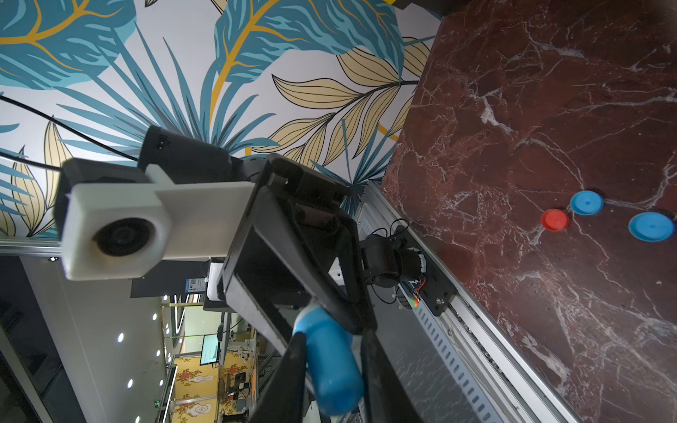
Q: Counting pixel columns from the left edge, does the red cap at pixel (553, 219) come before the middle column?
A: No
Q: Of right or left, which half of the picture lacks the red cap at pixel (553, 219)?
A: Left
